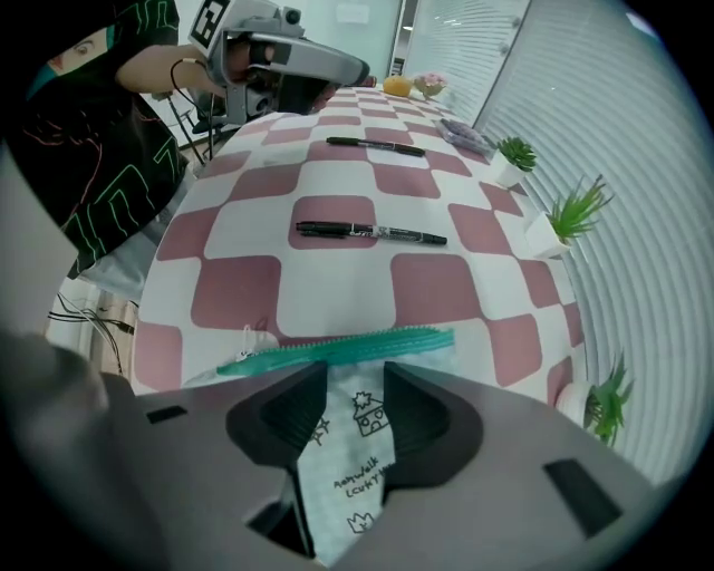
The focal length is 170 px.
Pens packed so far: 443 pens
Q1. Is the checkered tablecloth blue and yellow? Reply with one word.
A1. No

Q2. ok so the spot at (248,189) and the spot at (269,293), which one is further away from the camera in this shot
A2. The spot at (248,189)

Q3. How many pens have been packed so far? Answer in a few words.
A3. 443 pens

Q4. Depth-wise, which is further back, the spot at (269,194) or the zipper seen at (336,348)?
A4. The spot at (269,194)

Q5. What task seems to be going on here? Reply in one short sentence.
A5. Pens seem to be getting packed into a zippered pouch.

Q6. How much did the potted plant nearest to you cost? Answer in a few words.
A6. Can't tell from the photo.

